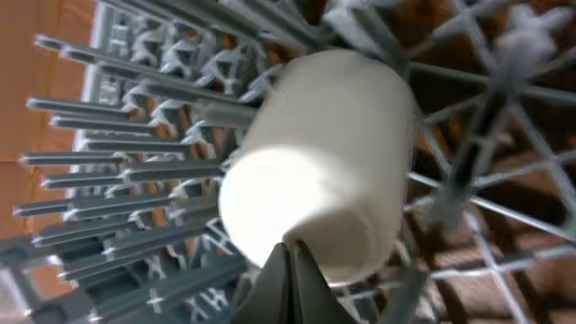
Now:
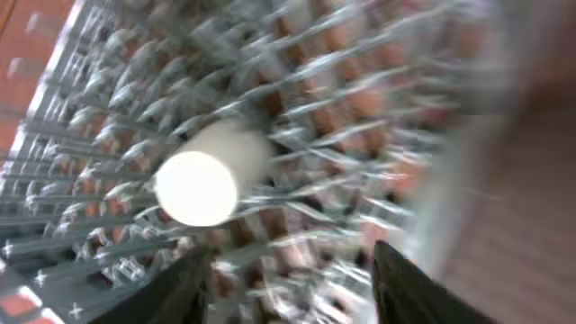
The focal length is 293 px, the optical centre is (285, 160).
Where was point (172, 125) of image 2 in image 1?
[239, 89]
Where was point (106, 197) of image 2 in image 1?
[171, 199]
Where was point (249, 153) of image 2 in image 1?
[389, 104]
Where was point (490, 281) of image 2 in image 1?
out of view
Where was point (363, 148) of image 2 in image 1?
out of view
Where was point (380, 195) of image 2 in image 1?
out of view
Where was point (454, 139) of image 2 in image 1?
out of view
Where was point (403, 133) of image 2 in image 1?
out of view
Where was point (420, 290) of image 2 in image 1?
on the gripper
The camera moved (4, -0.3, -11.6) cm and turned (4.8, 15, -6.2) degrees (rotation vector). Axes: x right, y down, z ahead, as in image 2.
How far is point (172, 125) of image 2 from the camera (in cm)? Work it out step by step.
Same point in image 1: (239, 89)
Lens distortion: small
Without the rotation = (239, 89) rotated by (-4.8, -15, 6.2) degrees = (164, 101)
Disparity in y = 101 − 125 = -24 px
Pixels from centre = 101 − 160 = -59 px
Depth = (focal length × move down − pixels from centre × move ahead) ÷ disparity = (293 × (-0.3) − (-59) × (-11.6)) ÷ (-24) = (-87.9 − 684.4) ÷ (-24) = -772.3 ÷ (-24) = 32.2 cm
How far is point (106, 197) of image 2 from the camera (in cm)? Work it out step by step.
Same point in image 1: (171, 199)
Lens distortion: small
Without the rotation = (171, 199) rotated by (-4.8, -15, 6.2) degrees = (62, 213)
Disparity in x = 62 − 106 = -44 px
Pixels from centre = 62 − 285 = -223 px
Depth = (focal length × move right − pixels from centre × move ahead) ÷ disparity = (293 × 4 − (-223) × (-11.6)) ÷ (-44) = (1172 − 2586.8) ÷ (-44) = -1414.8 ÷ (-44) = 32.2 cm
